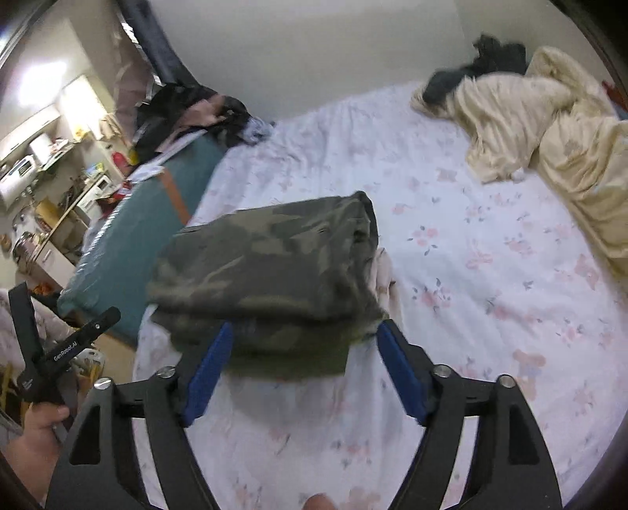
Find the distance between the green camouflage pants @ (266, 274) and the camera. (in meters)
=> 0.24m
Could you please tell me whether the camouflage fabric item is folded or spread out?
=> Folded up
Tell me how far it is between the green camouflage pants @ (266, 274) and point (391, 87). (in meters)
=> 1.28m
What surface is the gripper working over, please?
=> It is working over a white sheet with a faded floral print.
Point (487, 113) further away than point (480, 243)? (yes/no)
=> yes
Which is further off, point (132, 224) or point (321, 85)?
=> point (321, 85)
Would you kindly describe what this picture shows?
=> A black gripper with blue-padded fingers reaches toward a folded camouflage garment on a floral sheet, with other fabrics piled around and a cluttered room at the left.
